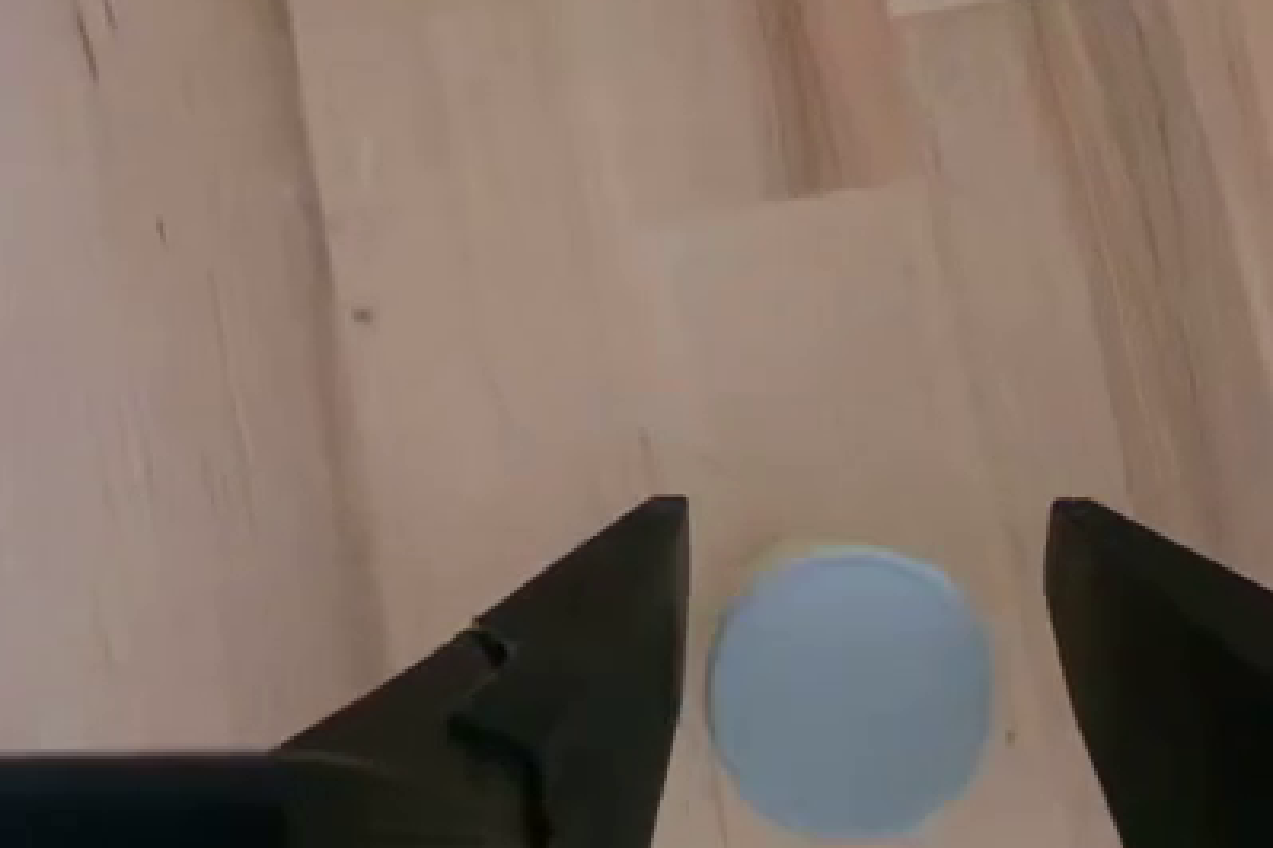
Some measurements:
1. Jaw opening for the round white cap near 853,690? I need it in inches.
about 1.0 inches
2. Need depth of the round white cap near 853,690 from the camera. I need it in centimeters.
about 9.3 centimeters
